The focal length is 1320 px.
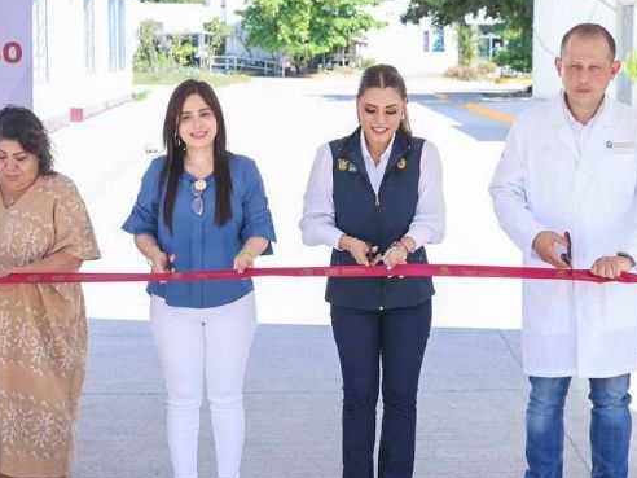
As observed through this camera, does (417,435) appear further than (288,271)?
Yes

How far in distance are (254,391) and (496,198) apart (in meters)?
2.63

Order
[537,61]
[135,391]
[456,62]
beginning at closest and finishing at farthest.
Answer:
1. [135,391]
2. [537,61]
3. [456,62]

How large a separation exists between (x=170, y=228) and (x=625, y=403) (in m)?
1.81

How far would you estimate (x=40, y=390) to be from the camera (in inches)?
188

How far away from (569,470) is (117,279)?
2.17 meters

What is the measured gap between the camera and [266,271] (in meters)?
4.82

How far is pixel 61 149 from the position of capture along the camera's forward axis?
19163mm

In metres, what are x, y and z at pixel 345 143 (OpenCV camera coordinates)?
(0.10, -0.35, 4.80)

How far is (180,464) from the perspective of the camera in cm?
489

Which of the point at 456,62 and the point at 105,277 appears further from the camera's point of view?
the point at 456,62

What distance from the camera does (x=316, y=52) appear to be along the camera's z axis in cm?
6582

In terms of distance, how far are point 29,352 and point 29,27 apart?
2.41 m

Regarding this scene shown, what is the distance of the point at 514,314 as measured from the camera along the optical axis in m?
9.13

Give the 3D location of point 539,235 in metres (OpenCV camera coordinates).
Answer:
(0.79, -0.01, 4.70)

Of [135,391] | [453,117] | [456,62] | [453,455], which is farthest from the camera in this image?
[456,62]

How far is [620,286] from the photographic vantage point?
4.77 m

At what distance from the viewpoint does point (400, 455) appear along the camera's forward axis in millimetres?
4860

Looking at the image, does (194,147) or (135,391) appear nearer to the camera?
(194,147)

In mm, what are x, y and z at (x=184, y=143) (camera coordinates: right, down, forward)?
(-487, -348, 4785)

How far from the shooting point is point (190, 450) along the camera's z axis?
487 centimetres

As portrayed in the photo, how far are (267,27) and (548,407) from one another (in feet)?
206

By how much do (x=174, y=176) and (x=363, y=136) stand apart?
70 centimetres
